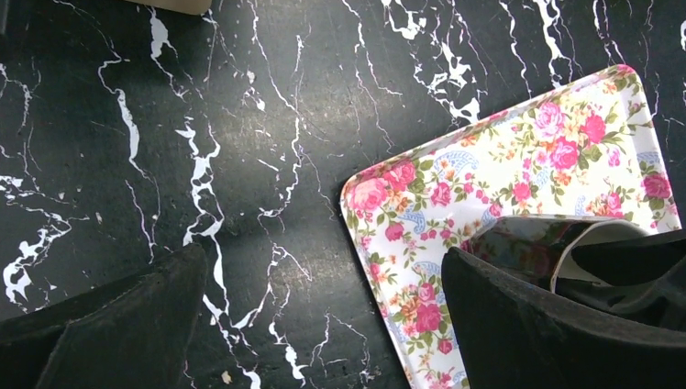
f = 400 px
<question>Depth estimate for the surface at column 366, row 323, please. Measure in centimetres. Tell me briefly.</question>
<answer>Around 32.1 cm.</answer>
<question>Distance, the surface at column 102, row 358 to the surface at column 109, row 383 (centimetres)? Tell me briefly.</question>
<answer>Estimated: 0.7 cm.</answer>
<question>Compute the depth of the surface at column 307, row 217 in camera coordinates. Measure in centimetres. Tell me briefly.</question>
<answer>Approximately 30.7 cm.</answer>
